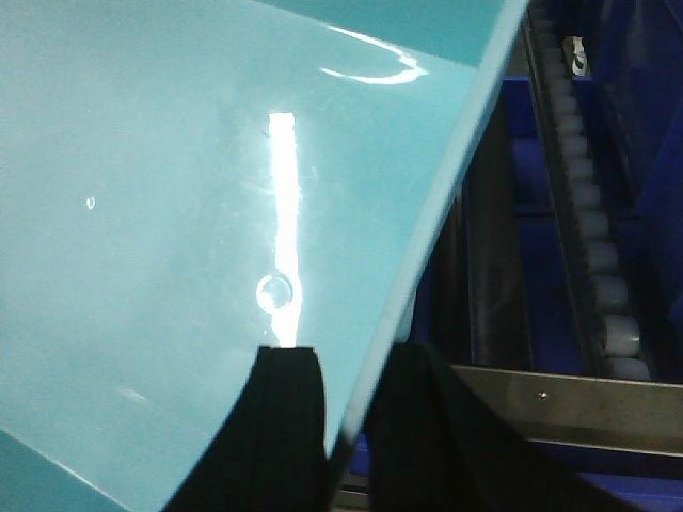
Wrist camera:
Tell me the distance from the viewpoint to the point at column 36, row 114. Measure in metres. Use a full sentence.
The camera is separated from the point at column 36, row 114 by 0.238 metres.

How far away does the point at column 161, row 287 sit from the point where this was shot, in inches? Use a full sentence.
The point at column 161, row 287 lies at roughly 8.3 inches from the camera.

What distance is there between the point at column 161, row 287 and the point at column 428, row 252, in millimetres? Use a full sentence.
As the crow flies, the point at column 161, row 287 to the point at column 428, row 252 is 131 millimetres.

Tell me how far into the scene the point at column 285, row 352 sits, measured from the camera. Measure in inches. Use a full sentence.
From where the picture was taken, the point at column 285, row 352 is about 4.0 inches away.

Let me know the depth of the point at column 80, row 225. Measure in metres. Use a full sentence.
In camera coordinates, the point at column 80, row 225 has a depth of 0.226 metres.

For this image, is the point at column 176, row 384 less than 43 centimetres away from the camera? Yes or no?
Yes.

